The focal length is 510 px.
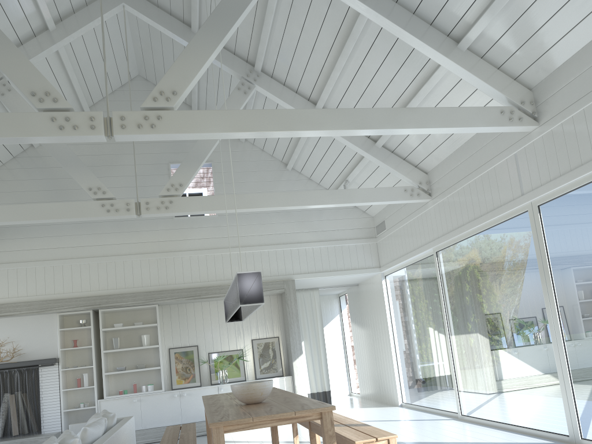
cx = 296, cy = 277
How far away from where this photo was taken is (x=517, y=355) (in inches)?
224

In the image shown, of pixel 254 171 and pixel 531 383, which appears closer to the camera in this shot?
pixel 531 383

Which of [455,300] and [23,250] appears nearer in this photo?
[455,300]

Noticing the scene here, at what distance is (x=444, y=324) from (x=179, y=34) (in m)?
5.40

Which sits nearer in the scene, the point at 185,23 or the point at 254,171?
the point at 185,23

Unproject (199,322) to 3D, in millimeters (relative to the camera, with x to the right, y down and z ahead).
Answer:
(-1686, 777, 8926)

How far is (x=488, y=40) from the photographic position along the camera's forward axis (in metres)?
4.79

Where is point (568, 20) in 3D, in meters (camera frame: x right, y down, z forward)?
(2.27, -2.14, 4.24)

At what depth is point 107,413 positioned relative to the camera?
6.02 m

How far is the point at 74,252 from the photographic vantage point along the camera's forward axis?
8370 millimetres

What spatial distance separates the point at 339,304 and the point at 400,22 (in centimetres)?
805

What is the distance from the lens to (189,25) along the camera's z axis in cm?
697

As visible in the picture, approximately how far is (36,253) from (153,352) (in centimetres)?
249

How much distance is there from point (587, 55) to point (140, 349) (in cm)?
742

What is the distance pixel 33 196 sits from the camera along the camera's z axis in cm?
838

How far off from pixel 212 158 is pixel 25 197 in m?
3.14

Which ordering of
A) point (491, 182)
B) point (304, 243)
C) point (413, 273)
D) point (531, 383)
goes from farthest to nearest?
point (304, 243)
point (413, 273)
point (491, 182)
point (531, 383)

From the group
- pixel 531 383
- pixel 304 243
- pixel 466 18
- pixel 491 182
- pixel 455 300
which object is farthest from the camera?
pixel 304 243

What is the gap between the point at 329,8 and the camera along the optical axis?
544 centimetres

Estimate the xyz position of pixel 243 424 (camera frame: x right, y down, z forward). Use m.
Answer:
(-0.37, 1.03, 3.58)

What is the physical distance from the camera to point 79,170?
634cm

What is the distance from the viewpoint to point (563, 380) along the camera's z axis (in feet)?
16.3

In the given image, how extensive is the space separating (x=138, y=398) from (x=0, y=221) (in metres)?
3.56
